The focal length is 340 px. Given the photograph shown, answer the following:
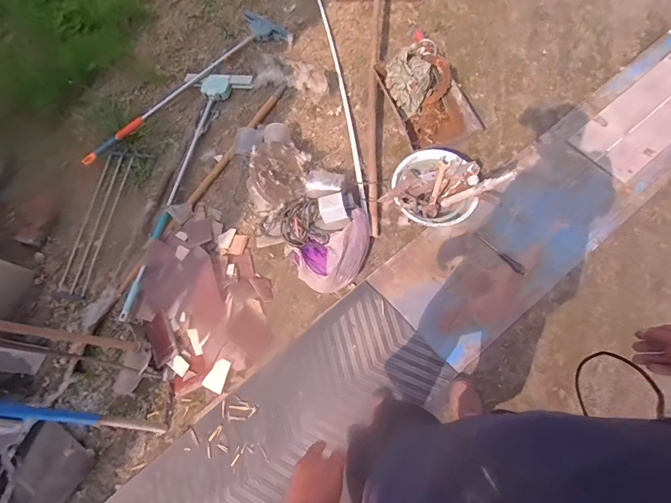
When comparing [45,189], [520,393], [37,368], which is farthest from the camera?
[45,189]

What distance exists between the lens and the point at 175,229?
4.958ft

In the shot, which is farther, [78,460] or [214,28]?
[214,28]

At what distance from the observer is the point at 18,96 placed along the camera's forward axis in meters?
1.644

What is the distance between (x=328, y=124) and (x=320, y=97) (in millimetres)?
153

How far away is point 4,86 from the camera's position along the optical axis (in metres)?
1.623

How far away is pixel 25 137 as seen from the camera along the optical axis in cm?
165.1

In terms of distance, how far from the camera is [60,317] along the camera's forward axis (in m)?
1.424

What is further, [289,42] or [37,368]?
[289,42]

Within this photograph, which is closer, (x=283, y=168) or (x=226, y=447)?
(x=226, y=447)

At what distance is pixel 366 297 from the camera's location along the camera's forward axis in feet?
4.455

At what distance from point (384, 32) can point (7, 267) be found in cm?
210.6

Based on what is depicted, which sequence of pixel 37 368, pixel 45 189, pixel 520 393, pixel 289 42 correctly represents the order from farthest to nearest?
1. pixel 289 42
2. pixel 45 189
3. pixel 37 368
4. pixel 520 393

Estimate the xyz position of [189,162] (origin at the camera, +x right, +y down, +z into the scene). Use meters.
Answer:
(-0.692, -0.424, 1.634)

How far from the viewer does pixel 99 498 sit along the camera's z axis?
1212 mm

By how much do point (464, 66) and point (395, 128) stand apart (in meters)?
0.422

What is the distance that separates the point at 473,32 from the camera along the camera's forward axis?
5.690 feet

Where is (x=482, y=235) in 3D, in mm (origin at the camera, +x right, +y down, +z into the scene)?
(581, -65, 1363)

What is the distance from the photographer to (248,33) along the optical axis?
185.8 cm

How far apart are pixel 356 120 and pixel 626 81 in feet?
3.749

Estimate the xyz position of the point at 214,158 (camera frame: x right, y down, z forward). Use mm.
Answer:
(-572, -439, 1627)

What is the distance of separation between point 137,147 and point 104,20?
70.2 centimetres

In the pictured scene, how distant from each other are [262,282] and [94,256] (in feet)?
2.544
